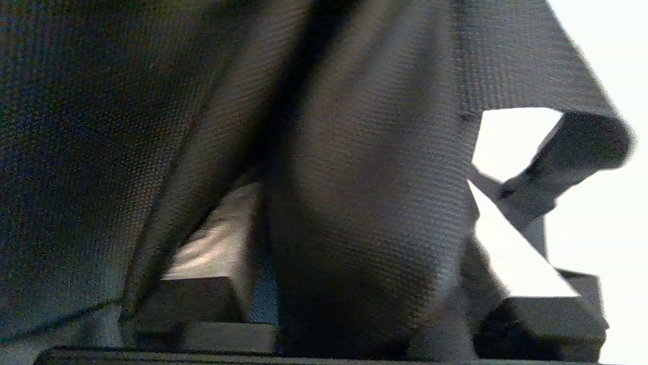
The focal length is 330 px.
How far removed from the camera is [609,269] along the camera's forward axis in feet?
1.099

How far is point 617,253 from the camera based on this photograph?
0.349 metres

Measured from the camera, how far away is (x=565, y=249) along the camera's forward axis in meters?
0.334

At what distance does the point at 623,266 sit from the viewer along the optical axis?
13.47 inches

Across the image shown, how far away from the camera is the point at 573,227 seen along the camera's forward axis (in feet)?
1.153

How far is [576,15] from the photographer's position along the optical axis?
0.426 metres

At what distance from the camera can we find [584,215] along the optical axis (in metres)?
0.364

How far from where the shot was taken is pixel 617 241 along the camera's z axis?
35.9cm
